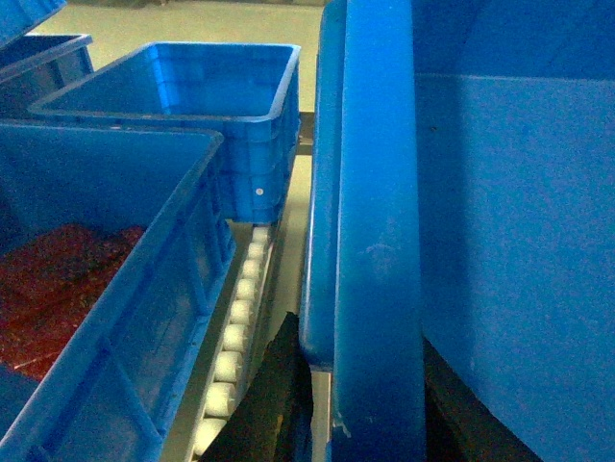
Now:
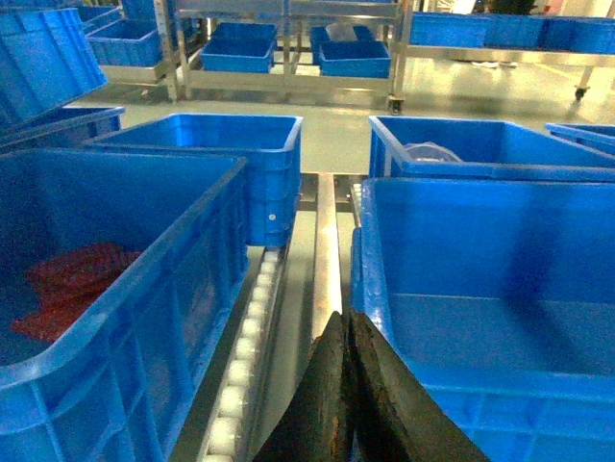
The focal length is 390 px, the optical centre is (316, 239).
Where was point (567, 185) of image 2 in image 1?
out of view
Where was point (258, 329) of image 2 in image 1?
[240, 344]
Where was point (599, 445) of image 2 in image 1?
out of view
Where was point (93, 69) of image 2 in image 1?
out of view
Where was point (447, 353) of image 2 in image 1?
hidden
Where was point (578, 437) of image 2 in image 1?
out of view
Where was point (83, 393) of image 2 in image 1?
out of view
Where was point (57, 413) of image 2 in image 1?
out of view
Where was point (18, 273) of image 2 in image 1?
out of view
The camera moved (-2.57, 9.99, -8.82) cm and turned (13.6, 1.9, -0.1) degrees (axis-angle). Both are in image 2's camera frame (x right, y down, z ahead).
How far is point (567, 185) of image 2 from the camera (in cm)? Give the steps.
Match in image 1: out of view, so can't triangulate
Estimated depth ≈ 46.3 cm
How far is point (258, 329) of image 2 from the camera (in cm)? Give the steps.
Match in image 1: (240, 344)
Lens distortion: small
Without the rotation = (240, 344) rotated by (-13.6, -1.9, 0.1) degrees = (218, 453)
Parallax in y = 453 − 329 = 124 px
Pixels from centre = 453 − 239 = 214 px
Depth = (focal length × move down − pixels from centre × move ahead) / parallax = (390 × 9.99 − 214 × (-8.82)) / 124 = (3896.1 − (-1887.48)) / 124 = 5783.58 / 124 = 46.6 cm
